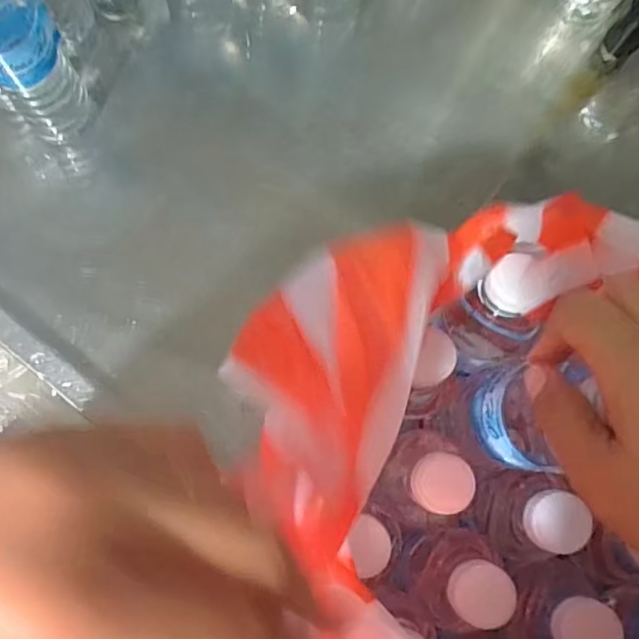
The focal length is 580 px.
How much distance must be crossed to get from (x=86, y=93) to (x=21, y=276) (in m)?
0.175

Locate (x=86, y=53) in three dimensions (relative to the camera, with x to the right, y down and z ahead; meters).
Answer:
(-0.213, -0.240, 0.527)

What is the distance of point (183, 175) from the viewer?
1.680 feet

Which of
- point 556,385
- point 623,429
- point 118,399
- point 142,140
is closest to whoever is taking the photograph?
point 623,429

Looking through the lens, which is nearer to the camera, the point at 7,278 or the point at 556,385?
the point at 556,385

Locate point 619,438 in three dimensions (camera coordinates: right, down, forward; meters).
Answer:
(0.106, 0.043, 0.213)

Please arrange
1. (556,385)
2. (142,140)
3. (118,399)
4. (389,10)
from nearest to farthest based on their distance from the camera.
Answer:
(556,385) → (118,399) → (142,140) → (389,10)

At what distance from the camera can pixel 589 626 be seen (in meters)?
0.286

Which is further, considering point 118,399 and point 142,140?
point 142,140

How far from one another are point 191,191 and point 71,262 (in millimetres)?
121

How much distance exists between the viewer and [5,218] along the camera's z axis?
0.489 meters

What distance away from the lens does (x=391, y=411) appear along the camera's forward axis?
207mm

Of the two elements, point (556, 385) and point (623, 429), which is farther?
point (556, 385)

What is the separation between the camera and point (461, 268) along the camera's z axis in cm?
28.5

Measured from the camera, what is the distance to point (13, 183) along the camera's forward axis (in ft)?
1.633

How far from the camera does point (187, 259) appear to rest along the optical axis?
495 mm

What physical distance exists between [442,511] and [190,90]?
0.428 meters

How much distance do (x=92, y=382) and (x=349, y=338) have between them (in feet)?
1.095

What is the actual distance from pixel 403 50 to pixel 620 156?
0.245 metres

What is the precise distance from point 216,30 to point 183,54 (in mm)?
37

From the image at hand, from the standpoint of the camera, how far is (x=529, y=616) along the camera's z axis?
1.084 feet

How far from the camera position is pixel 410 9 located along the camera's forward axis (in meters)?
0.615

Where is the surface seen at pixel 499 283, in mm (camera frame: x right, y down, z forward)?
(95, -18, 320)
